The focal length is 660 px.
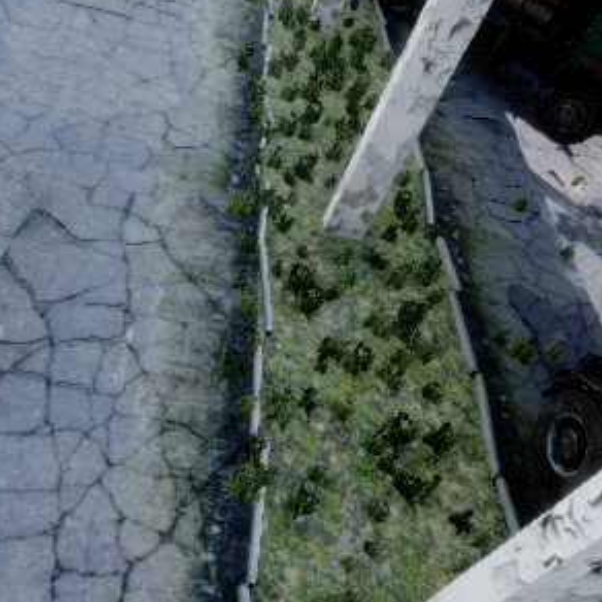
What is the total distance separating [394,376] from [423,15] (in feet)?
14.2

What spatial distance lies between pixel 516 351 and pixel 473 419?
141cm

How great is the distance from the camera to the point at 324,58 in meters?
13.3

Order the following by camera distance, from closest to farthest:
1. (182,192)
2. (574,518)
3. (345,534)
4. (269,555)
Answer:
(574,518)
(269,555)
(345,534)
(182,192)

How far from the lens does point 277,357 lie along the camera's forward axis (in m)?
8.01

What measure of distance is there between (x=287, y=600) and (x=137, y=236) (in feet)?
15.4

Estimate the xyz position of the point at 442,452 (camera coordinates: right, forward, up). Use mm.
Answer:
(1585, 7639, -1703)

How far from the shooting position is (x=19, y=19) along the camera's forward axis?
11016 millimetres

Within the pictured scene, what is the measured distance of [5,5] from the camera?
11167 millimetres

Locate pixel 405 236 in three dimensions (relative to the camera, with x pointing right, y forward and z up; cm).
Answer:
(164, 1057, 105)

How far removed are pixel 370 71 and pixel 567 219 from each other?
519cm

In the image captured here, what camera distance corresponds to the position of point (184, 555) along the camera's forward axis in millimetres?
6102

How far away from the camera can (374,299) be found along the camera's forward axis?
366 inches

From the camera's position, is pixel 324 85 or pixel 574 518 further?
pixel 324 85

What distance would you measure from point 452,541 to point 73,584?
3.86 meters

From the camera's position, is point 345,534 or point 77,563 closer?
point 77,563

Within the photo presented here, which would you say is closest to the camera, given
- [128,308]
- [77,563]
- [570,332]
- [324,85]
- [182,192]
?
[77,563]

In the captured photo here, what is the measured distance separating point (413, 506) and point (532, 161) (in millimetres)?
9092

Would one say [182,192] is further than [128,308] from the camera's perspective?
Yes

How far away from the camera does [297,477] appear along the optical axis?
23.1 feet

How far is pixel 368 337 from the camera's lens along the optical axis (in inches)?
346

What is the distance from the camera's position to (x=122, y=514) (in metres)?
6.14

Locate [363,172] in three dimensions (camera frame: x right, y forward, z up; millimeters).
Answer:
(860, 9152, 1807)
